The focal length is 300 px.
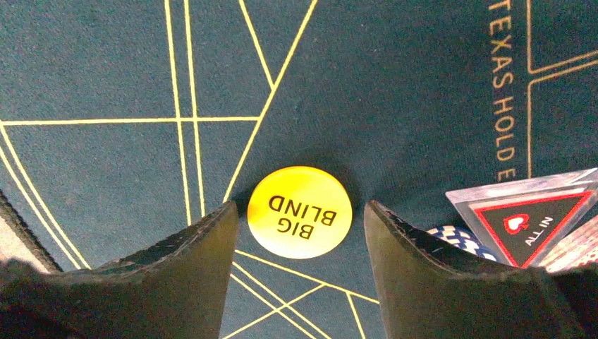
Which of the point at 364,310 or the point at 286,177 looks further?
the point at 364,310

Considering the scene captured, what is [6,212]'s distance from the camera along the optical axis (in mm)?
148

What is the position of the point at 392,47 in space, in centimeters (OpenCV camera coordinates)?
(3.6, -4.8, 11.9)

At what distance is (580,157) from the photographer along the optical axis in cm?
14.0

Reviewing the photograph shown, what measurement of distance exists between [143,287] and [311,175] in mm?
88

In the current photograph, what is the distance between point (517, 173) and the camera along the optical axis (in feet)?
0.471

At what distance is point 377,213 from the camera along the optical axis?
4.75 inches

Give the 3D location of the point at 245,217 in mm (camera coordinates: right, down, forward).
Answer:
(-28, 24, 152)

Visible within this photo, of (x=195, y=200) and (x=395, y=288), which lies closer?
(x=395, y=288)

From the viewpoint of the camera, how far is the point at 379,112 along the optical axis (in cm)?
13.0

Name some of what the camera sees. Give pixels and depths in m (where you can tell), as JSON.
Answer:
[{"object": "red-backed playing card", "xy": [578, 247], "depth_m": 0.152}, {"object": "blue-and-white chip", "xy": [455, 236]}, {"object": "yellow BIG BLIND disc", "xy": [300, 212], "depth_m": 0.145}]

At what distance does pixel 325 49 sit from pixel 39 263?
18.4cm

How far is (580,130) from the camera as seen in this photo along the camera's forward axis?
0.441 ft

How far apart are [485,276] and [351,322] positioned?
0.154 metres

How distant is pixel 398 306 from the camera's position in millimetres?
94

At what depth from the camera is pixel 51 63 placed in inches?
4.69

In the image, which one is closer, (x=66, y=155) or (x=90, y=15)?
(x=90, y=15)

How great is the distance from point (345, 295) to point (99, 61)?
0.167 meters
